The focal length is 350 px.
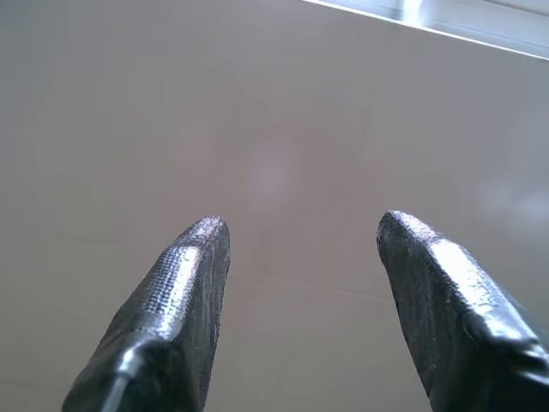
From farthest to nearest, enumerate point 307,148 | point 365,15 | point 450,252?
point 307,148 > point 365,15 > point 450,252

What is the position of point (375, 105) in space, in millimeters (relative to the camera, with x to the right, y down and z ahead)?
(81, -78, 282)

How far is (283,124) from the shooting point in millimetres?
289

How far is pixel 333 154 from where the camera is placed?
0.299m

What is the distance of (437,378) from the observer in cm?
6.8

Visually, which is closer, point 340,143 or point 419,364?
point 419,364

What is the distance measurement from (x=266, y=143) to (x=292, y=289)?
0.453 ft

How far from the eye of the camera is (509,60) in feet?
0.877

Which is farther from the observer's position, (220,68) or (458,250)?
(220,68)

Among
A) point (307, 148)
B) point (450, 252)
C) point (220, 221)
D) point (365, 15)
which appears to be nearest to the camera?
point (450, 252)

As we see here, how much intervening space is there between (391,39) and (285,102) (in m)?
0.092

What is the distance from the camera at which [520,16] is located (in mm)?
326

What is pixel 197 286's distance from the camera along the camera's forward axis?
69 mm

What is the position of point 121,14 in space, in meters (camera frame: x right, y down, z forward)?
(-0.112, -0.137, 0.253)

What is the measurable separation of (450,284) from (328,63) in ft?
0.782

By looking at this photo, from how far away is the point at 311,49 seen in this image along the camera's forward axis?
0.264 meters

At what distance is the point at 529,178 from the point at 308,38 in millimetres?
229

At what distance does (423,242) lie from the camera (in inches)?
3.03

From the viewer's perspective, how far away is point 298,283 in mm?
326

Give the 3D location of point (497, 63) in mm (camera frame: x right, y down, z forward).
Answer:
(172, -107, 268)

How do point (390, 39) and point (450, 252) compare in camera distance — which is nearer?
point (450, 252)

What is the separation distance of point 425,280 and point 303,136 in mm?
233

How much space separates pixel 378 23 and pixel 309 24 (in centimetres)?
5.1
